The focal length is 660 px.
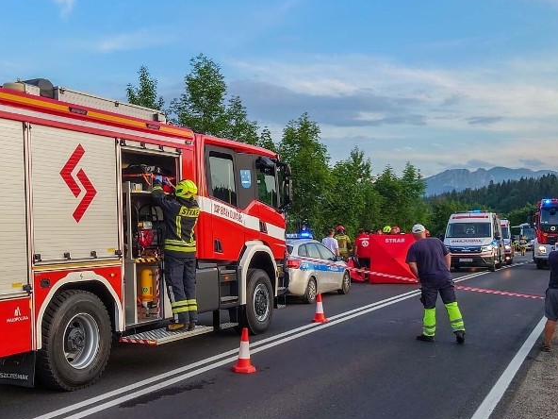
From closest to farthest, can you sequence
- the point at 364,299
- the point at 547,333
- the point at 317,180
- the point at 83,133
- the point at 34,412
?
the point at 34,412, the point at 83,133, the point at 547,333, the point at 364,299, the point at 317,180

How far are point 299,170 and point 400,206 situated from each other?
31.4 metres

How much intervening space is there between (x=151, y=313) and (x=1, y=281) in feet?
8.27

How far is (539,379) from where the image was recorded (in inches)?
301

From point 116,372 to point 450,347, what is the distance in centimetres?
478

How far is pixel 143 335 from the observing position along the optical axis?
8.22 m

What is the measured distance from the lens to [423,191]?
56679 millimetres

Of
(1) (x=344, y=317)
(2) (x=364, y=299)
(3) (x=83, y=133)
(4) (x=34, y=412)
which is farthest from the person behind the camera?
(2) (x=364, y=299)

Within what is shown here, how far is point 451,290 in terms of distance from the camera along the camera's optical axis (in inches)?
402

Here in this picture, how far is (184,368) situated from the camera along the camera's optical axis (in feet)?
27.0

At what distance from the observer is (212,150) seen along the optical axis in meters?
9.97

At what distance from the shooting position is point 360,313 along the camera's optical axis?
1334cm

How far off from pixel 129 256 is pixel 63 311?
138 cm

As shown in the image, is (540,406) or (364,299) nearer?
(540,406)

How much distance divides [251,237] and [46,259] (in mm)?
4475

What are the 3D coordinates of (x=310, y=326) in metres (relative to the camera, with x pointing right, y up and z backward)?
(0.56, -2.08, -11.70)

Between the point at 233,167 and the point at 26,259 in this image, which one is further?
the point at 233,167

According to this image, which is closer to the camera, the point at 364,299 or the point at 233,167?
the point at 233,167

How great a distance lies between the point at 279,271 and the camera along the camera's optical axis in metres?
11.5

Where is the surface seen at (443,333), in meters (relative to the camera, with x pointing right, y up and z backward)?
(2.71, -2.05, -10.86)

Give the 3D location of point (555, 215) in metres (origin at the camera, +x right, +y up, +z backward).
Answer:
(11.33, -0.26, -27.25)

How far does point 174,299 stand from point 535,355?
4.99 m

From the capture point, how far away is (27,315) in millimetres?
6456
